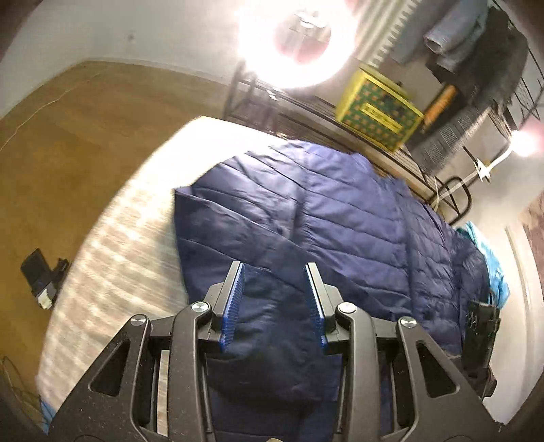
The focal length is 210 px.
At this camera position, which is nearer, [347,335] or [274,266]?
[347,335]

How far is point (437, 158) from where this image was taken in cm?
65.4

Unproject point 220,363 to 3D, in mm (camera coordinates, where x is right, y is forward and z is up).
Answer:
(-53, 167, -148)

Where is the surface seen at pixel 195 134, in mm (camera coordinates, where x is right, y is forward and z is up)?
(-159, 385, 168)

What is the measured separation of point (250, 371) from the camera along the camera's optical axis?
0.169m

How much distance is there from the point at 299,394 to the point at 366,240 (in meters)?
0.243

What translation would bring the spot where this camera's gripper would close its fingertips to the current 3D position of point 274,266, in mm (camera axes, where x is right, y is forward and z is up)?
(3, 112, -25)

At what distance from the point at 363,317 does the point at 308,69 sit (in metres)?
0.516

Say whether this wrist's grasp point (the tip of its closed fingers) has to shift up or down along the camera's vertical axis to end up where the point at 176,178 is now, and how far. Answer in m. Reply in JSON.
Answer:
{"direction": "up", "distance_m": 0.096}

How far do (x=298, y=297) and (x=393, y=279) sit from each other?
174 mm

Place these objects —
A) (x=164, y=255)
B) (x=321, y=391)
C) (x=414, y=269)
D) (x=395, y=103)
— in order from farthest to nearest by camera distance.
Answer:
(x=395, y=103) > (x=414, y=269) > (x=164, y=255) > (x=321, y=391)

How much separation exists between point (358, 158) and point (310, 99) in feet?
1.717

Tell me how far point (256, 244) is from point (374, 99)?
2.646 feet

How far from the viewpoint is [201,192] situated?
27.5 centimetres

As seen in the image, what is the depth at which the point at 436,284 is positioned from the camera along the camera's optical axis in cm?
31.2

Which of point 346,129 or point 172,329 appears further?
point 346,129

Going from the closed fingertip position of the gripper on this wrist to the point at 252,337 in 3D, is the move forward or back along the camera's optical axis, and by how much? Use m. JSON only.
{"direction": "forward", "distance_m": 0.061}

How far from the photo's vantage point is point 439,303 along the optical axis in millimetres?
288

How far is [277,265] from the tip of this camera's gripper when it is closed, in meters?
0.116

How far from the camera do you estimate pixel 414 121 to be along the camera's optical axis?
698 mm

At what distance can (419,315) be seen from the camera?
0.264 m

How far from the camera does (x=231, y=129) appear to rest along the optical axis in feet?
1.403

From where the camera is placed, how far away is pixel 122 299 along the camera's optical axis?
0.185 metres

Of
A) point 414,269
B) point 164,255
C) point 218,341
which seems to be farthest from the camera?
point 414,269

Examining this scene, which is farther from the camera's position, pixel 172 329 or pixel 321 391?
pixel 321 391

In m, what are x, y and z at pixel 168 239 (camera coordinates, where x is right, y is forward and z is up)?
(-0.139, 0.251, -0.031)

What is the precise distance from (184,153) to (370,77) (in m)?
0.764
